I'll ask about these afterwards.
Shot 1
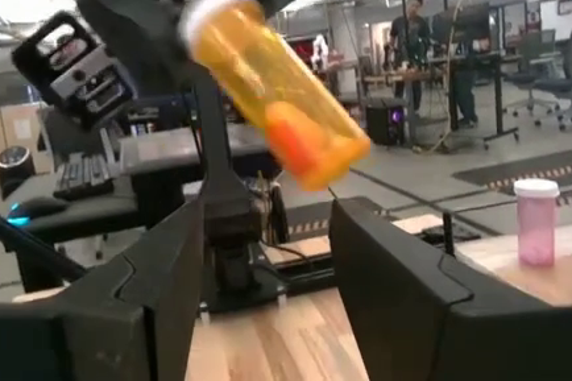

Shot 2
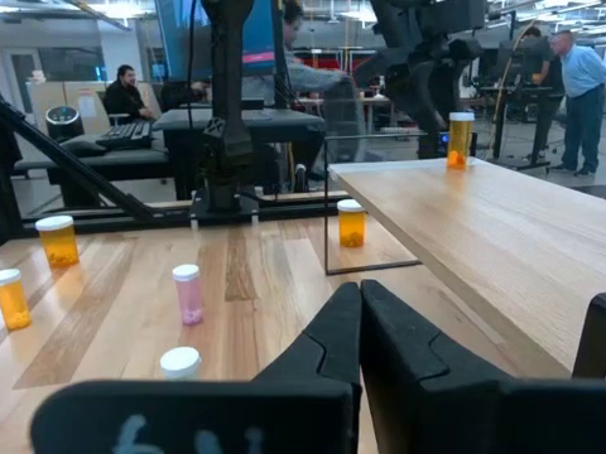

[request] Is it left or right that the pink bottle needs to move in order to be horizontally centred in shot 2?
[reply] Right.
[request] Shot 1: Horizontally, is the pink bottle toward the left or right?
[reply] Right.
